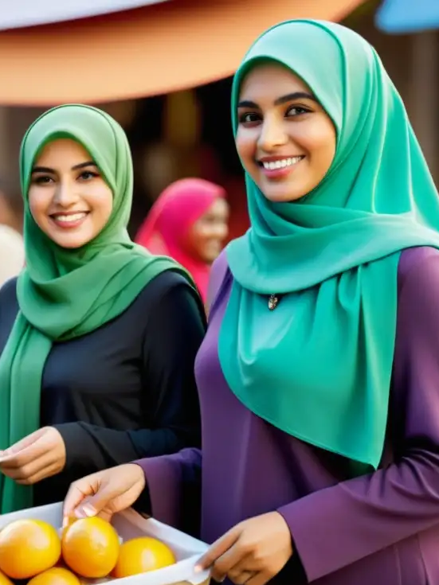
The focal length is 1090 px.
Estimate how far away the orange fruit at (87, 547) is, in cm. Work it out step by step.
Edges: (90, 516), (90, 578)
Real size ≈ 11.3 cm
Apparent size = 578 - 516 = 62 px
Depth = focal length × real size / apparent size = 1090 × 11.3 / 62 = 198.7 cm
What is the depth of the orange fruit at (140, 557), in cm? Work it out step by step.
Edges: (112, 572), (175, 557)
Real size ≈ 11.8 cm
Apparent size = √((175 - 112)² + (572 - 557)²) = 65 px
Depth = focal length × real size / apparent size = 1090 × 11.8 / 65 = 197.9 cm
